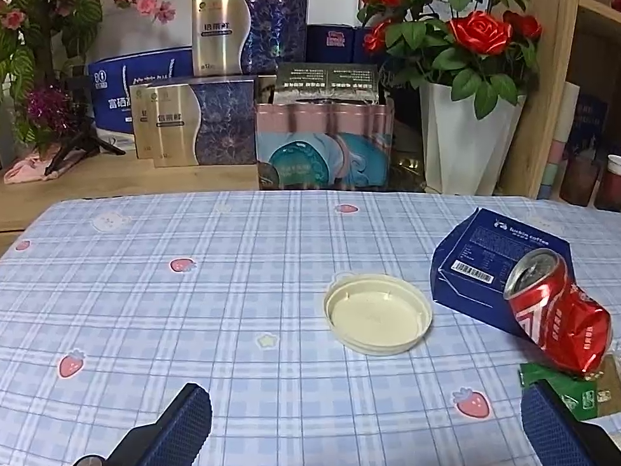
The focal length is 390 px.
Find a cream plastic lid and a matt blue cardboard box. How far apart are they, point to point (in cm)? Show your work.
Cream plastic lid: at (377, 315), depth ≈ 34.2 cm
Matt blue cardboard box: at (484, 257), depth ≈ 36.6 cm
Offset across the image ≈ 11.7 cm
Depth offset = 36.6 − 34.2 = 2.4 cm
Total distance = √(offset across the image² + depth offset²) = √(11.7² + 2.4²) = 11.9 cm
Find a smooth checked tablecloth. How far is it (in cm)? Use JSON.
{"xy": [252, 461], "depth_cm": 21.9}
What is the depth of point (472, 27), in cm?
40.3
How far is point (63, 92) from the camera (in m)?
0.610
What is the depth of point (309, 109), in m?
0.505
